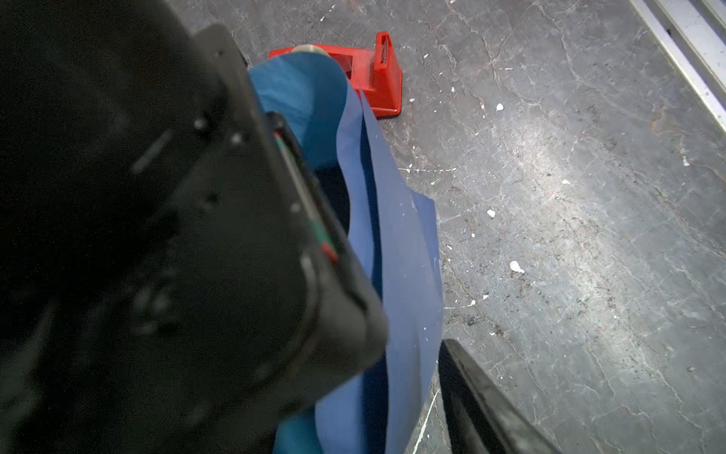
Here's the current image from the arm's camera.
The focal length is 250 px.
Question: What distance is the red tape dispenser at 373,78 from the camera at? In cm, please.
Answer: Measured from the camera, the red tape dispenser at 373,78 is 26.9 cm away.

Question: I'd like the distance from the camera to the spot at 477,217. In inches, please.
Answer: In this image, the depth of the spot at 477,217 is roughly 10.2 in.

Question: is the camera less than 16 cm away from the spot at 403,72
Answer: no

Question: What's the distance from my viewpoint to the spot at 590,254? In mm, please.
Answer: The spot at 590,254 is at a depth of 225 mm.

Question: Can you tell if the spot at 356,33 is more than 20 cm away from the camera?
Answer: yes

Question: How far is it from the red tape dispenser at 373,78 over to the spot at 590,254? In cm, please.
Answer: The Euclidean distance from the red tape dispenser at 373,78 to the spot at 590,254 measures 25.8 cm.

